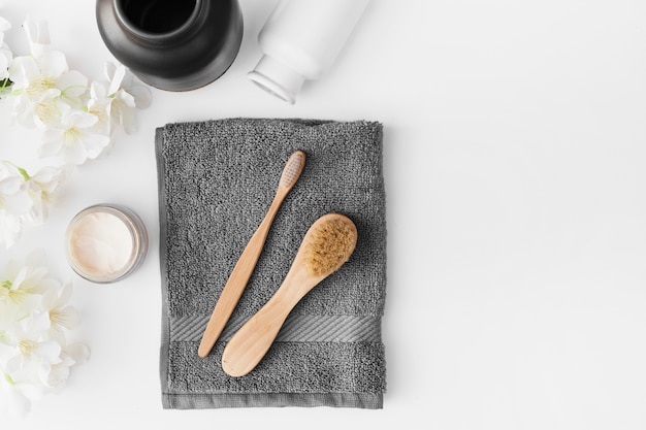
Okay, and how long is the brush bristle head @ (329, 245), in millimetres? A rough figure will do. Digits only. 53
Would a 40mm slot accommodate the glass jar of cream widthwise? no
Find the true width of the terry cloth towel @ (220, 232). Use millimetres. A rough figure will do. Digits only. 181
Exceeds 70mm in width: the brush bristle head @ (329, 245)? no
